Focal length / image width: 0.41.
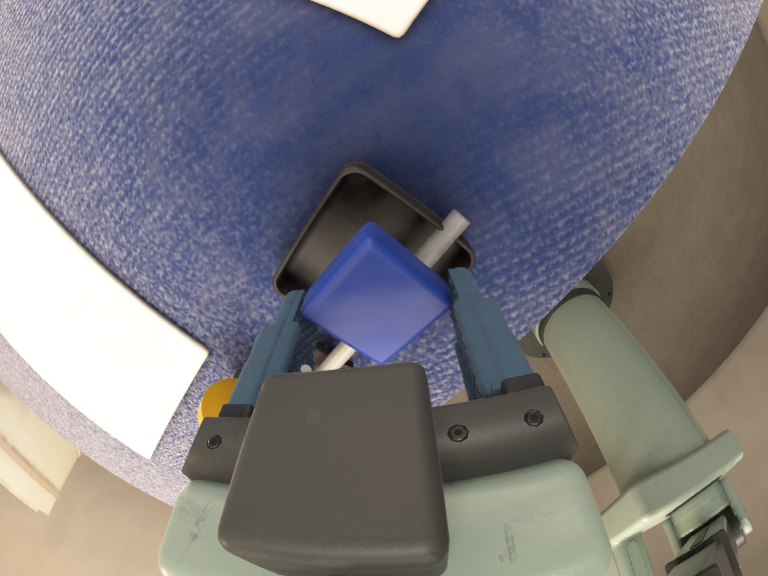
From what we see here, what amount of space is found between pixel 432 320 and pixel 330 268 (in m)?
0.050

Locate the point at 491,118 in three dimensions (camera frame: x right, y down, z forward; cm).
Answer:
(6.1, -9.7, 15.6)

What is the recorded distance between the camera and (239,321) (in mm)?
226

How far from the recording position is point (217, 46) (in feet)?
0.421

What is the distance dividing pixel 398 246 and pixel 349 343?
0.049 metres

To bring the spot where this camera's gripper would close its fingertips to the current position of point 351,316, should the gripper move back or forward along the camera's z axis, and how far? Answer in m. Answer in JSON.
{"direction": "back", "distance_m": 0.023}

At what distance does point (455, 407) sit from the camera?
0.069 meters

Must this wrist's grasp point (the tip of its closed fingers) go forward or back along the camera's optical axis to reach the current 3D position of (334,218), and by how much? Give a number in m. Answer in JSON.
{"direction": "forward", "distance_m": 0.024}

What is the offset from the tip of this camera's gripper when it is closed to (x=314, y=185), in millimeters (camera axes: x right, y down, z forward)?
(-39, -68, 18)

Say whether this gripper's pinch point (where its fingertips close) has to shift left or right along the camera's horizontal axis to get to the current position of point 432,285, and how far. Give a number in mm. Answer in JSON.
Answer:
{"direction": "right", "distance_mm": 22}

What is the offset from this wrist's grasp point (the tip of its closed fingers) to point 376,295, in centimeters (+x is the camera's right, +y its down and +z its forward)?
(-0.1, -0.4, -2.8)

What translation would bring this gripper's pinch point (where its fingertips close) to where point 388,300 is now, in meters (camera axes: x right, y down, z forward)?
(0.004, -0.002, -0.027)

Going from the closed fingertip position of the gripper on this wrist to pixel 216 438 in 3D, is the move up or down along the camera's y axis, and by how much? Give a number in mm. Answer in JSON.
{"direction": "down", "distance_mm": 32}

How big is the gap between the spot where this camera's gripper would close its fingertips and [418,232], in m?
0.055

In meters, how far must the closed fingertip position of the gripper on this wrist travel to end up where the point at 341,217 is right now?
0.059

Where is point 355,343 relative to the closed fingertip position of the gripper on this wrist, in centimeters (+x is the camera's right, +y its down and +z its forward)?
(-1.1, 1.8, -1.5)

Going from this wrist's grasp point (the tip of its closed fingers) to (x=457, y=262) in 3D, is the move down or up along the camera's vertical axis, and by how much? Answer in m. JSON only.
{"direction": "up", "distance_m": 0.023}

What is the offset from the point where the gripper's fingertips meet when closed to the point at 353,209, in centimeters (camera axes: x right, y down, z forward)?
(-1.5, -5.3, 2.1)

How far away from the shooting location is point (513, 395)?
0.069 metres

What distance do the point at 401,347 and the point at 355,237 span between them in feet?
0.179
